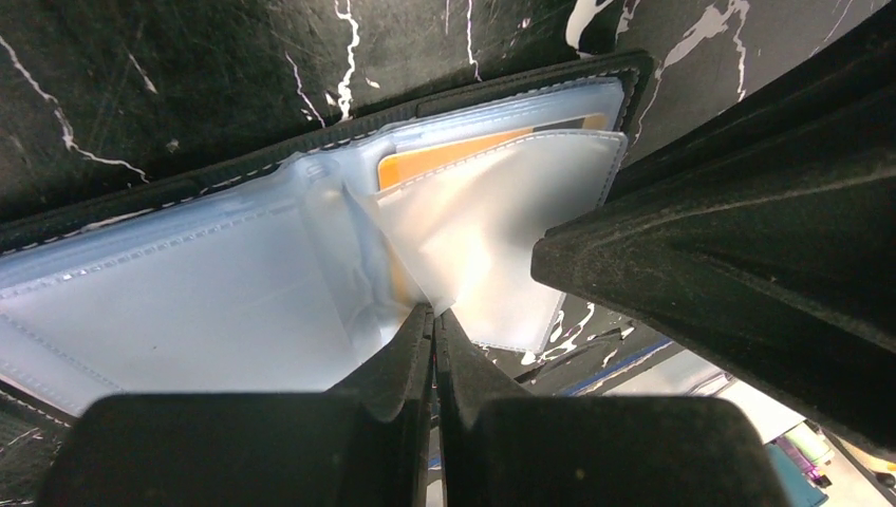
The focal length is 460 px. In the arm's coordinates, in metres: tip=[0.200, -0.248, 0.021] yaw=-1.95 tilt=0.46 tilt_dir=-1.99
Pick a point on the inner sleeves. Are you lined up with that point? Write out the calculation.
Inner sleeves: pixel (190, 285)
Where the gripper would land: (425, 299)
Gap right in the picture: about -0.055 m
Gap up in the picture: about 0.054 m
Picture right, in the arm's axes = (cos(yaw), sin(yaw)) = (cos(-1.95), sin(-1.95)) = (-0.370, -0.929)
Picture up, in the arm's axes = (-sin(yaw), cos(yaw)) = (0.929, -0.370)
Move = gap right * picture right + gap up * picture up = -0.055 * (-0.370, -0.929) + 0.054 * (0.929, -0.370) = (0.071, 0.031) m
Goal = tip + move = (0.200, -0.248) + (0.071, 0.031) = (0.271, -0.217) m
Length of the move = sqrt(0.071^2 + 0.031^2) = 0.077 m
Lined up (within 0.02 m)? 0.077 >= 0.02, so no
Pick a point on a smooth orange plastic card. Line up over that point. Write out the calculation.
Smooth orange plastic card: pixel (444, 156)
Where the gripper would land: (425, 299)
Gap right in the picture: about 0.002 m
Gap up in the picture: about 0.065 m
Picture right, in the arm's axes = (cos(yaw), sin(yaw)) = (cos(-1.95), sin(-1.95)) = (-0.370, -0.929)
Picture up, in the arm's axes = (-sin(yaw), cos(yaw)) = (0.929, -0.370)
Move = gap right * picture right + gap up * picture up = 0.002 * (-0.370, -0.929) + 0.065 * (0.929, -0.370) = (0.060, -0.026) m
Goal = tip + move = (0.200, -0.248) + (0.060, -0.026) = (0.260, -0.274) m
Length of the move = sqrt(0.060^2 + (-0.026)^2) = 0.065 m
Lined up to begin with (within 0.02 m)? 0.065 >= 0.02, so no
